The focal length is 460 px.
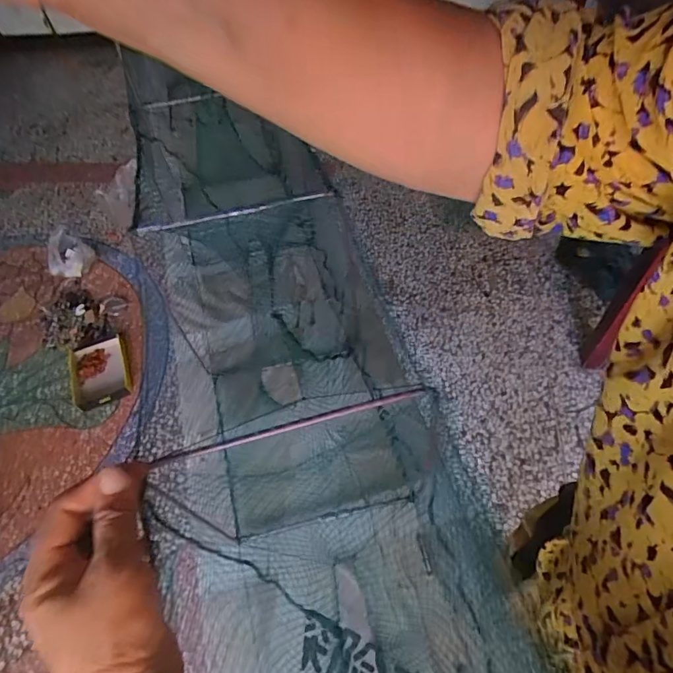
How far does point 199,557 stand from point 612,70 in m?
0.524

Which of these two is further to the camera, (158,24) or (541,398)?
(541,398)

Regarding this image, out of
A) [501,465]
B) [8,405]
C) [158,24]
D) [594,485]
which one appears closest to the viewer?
[158,24]

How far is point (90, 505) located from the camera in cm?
24.6

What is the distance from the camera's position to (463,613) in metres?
0.468

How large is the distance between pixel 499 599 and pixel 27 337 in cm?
159.7

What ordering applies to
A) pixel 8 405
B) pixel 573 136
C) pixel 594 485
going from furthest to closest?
pixel 8 405
pixel 594 485
pixel 573 136

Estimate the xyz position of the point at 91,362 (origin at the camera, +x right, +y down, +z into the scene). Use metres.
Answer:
(-0.773, 0.082, 1.462)

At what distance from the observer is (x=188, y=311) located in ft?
2.309

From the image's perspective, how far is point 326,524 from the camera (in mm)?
512

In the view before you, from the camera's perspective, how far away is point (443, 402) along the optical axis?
138.0 centimetres

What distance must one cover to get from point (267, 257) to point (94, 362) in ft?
3.308

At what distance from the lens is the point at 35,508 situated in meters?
1.256

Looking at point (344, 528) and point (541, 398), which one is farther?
point (541, 398)

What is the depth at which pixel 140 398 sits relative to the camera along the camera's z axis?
4.693 ft

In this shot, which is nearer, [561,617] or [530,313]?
[561,617]

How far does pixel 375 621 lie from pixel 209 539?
7.52 inches

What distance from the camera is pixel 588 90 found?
0.198m

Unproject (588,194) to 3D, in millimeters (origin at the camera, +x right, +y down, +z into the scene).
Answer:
(119, -67, 220)

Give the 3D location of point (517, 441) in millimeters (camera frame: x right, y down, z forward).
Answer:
(503, 290, 1287)

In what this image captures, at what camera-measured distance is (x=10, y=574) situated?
3.731ft

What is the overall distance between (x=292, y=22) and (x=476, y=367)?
1370 millimetres

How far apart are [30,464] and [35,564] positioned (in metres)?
1.313
